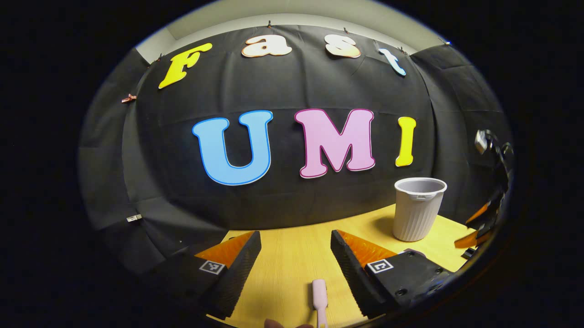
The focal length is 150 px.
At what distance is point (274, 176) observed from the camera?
0.53 metres

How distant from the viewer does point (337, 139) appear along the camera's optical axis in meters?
0.50

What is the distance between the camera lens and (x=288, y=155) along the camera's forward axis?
20.06 inches

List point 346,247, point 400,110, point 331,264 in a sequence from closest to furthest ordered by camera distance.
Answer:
point 346,247 → point 331,264 → point 400,110

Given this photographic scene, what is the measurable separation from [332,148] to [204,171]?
1.636ft

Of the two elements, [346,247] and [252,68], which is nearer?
[346,247]

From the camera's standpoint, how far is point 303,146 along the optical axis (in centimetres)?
50.5

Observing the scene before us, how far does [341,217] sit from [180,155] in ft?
2.60

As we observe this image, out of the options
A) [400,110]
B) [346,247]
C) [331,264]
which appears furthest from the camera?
[400,110]

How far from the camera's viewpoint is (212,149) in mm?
477

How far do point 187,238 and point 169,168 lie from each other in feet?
1.47

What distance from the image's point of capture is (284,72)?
0.48 meters

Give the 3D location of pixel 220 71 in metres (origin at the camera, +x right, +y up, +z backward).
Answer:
(-0.318, 0.485, -0.460)

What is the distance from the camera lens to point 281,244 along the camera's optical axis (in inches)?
21.51

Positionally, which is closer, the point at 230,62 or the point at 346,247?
the point at 346,247

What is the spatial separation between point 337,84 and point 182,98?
68.6cm

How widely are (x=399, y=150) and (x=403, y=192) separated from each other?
1.036 feet

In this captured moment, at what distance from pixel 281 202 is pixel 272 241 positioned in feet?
0.73

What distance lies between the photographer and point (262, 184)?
533mm

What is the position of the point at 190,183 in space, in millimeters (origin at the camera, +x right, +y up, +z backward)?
(-421, -80, -506)

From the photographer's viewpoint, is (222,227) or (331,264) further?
(222,227)

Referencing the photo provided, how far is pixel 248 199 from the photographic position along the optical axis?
55.4cm

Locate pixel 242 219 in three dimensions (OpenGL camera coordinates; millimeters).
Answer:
(-222, -276, -599)
